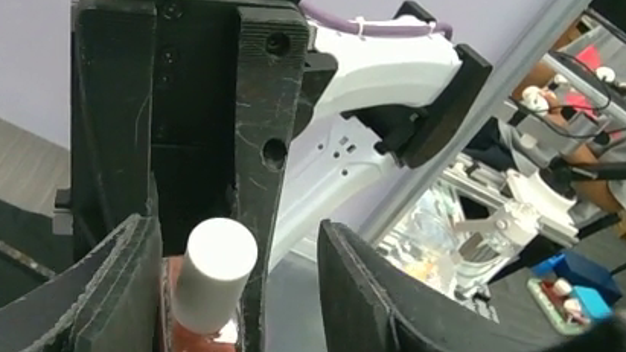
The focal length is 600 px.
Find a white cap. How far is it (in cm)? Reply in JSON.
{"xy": [221, 249], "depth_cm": 13.0}
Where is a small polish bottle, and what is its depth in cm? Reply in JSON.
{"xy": [204, 282], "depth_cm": 12.8}
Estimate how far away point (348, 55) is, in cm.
37.7
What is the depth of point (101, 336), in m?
0.092
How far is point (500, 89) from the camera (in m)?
0.754
